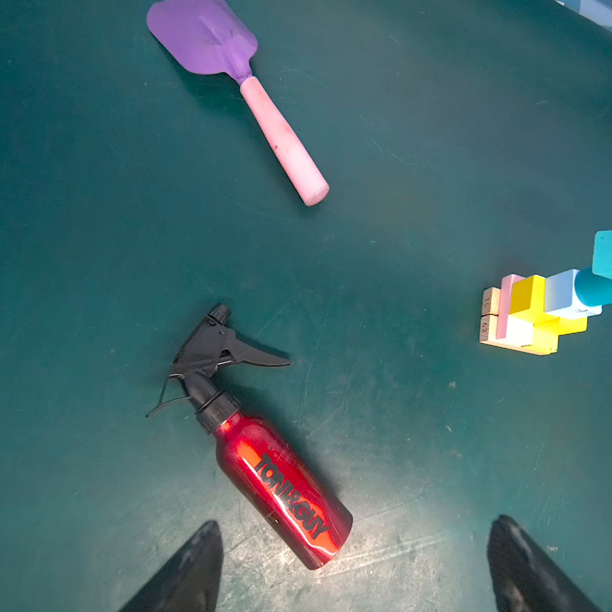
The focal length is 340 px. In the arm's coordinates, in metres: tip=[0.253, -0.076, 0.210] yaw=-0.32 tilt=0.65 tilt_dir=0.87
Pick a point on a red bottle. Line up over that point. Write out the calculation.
Red bottle: at (281, 487)
Going straight down, the gripper lands at: (289, 446)
Gap right in the picture ≈ -0.007 m
Gap up in the picture ≈ -0.024 m
Picture right, in the arm's axes = (cos(yaw), sin(yaw)) = (cos(-0.32), sin(-0.32)) = (0.949, -0.315)
Picture up, in the arm's axes = (-sin(yaw), cos(yaw)) = (0.315, 0.949)
Move = gap right · picture right + gap up · picture up = -0.007 · (0.949, -0.315) + (-0.024) · (0.315, 0.949) = (-0.014, -0.021) m
New position = tip + move = (0.253, -0.076) + (-0.014, -0.021) = (0.239, -0.097) m
Length of the move = √((-0.014)² + (-0.021)²) = 0.025 m
Lined up before moving (within 0.02 m)? 0.025 ≥ 0.02, so no
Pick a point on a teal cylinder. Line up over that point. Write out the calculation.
Teal cylinder: at (601, 291)
Going straight down, the gripper lands at: (289, 446)
Gap right in the picture ≈ 0.218 m
Gap up in the picture ≈ 0.105 m
Picture right, in the arm's axes = (cos(yaw), sin(yaw)) = (cos(-0.32), sin(-0.32)) = (0.949, -0.315)
Picture up, in the arm's axes = (-sin(yaw), cos(yaw)) = (0.315, 0.949)
Move = gap right · picture right + gap up · picture up = 0.218 · (0.949, -0.315) + 0.105 · (0.315, 0.949) = (0.240, 0.031) m
New position = tip + move = (0.253, -0.076) + (0.240, 0.031) = (0.493, -0.045) m
Length of the move = √(0.240² + 0.031²) = 0.242 m
Lined up before moving (within 0.02 m)? 0.242 ≥ 0.02, so no
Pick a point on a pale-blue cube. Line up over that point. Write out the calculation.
Pale-blue cube: at (561, 291)
Going straight down, the gripper lands at: (289, 446)
Gap right in the picture ≈ 0.214 m
Gap up in the picture ≈ 0.112 m
Picture right, in the arm's axes = (cos(yaw), sin(yaw)) = (cos(-0.32), sin(-0.32)) = (0.949, -0.315)
Picture up, in the arm's axes = (-sin(yaw), cos(yaw)) = (0.315, 0.949)
Move = gap right · picture right + gap up · picture up = 0.214 · (0.949, -0.315) + 0.112 · (0.315, 0.949) = (0.238, 0.039) m
New position = tip + move = (0.253, -0.076) + (0.238, 0.039) = (0.491, -0.037) m
Length of the move = √(0.238² + 0.039²) = 0.241 m
Lined up before moving (within 0.02 m)? 0.241 ≥ 0.02, so no
